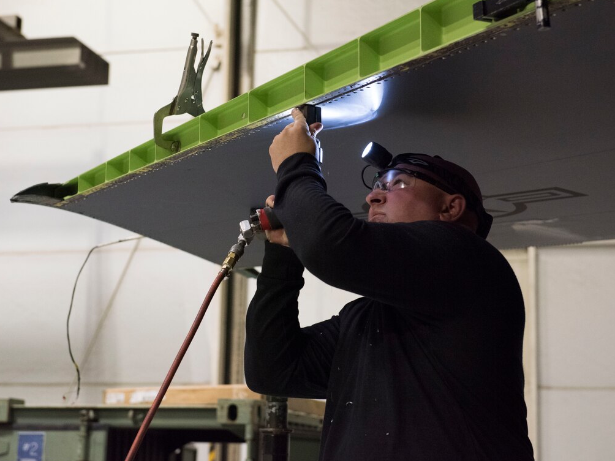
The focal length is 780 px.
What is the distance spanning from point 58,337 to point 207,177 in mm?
5366

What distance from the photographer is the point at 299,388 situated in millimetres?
2563

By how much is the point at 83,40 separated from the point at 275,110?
650 cm

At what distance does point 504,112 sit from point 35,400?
21.9 ft

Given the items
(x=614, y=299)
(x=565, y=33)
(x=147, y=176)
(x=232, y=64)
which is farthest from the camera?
(x=232, y=64)

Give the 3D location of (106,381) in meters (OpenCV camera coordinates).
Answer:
(-1.98, 1.48, 7.66)

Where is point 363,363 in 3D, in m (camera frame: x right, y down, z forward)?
(0.16, 0.37, 2.19)

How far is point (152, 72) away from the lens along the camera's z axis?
8061 mm

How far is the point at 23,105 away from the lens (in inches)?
327

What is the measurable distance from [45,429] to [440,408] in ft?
10.1

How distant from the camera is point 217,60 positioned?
7.80 metres

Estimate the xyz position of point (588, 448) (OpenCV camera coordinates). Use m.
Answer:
(2.35, 1.82, 6.48)

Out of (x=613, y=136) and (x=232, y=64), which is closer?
(x=613, y=136)

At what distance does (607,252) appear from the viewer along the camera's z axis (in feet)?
22.0

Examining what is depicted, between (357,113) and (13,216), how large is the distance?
6.56 metres

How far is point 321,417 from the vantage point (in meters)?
5.06

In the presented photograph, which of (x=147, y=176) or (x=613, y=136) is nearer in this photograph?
(x=613, y=136)

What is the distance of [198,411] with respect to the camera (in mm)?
4183

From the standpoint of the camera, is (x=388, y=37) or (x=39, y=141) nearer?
(x=388, y=37)

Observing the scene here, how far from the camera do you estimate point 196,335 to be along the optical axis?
25.0 ft

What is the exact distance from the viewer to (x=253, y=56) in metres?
7.83

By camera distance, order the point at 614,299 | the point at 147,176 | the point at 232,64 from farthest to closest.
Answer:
the point at 232,64 > the point at 614,299 > the point at 147,176

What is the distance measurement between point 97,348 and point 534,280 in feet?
14.0
